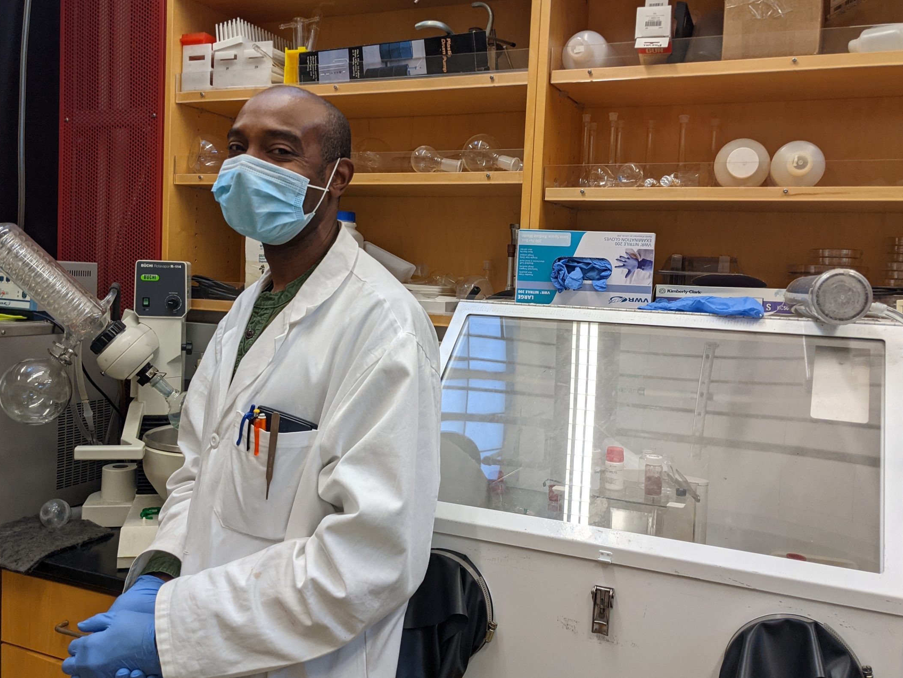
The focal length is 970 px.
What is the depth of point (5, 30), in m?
2.153
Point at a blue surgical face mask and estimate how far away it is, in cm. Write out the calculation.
Location: (264, 198)
Opposite edges: (213, 184), (314, 213)
Size in pixels = sqrt((314 - 213)^2 + (213 - 184)^2) = 105 px
Actual size: about 14.6 cm
Distance from the camera = focal length * actual size / size in pixels = 970 * 14.6 / 105 = 134.9 cm
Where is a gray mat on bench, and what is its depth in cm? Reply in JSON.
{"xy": [25, 542], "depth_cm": 176.9}
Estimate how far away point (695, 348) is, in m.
1.528
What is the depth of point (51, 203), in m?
2.330
